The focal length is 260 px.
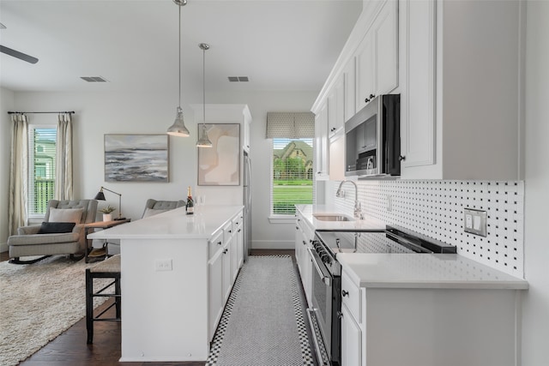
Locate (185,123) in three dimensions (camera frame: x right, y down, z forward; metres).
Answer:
(-1.67, -1.12, 4.94)

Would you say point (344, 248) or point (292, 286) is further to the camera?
point (292, 286)

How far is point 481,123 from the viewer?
1.02 m

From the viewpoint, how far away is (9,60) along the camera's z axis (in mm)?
3695

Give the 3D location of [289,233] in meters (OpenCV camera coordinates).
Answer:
(0.28, 0.94, 4.88)

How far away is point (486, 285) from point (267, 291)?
7.66 ft

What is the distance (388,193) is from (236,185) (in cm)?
242

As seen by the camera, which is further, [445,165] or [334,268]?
[334,268]

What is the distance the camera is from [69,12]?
8.66ft

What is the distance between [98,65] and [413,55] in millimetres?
4311

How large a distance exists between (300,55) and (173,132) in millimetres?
2003

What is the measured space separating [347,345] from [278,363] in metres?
0.87

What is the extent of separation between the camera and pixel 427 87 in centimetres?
109

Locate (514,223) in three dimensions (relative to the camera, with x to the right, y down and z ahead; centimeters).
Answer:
(95, 16, 104)

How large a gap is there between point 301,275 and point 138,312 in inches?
72.3

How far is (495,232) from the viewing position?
3.68 ft

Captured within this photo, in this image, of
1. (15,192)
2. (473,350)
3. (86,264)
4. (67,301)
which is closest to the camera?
(473,350)

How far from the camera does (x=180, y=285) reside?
182cm

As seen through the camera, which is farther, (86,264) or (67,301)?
(86,264)

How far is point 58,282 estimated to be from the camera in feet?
10.6

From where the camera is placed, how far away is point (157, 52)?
3428 mm

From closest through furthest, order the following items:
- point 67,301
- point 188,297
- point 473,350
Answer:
1. point 473,350
2. point 188,297
3. point 67,301

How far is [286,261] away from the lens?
162 inches
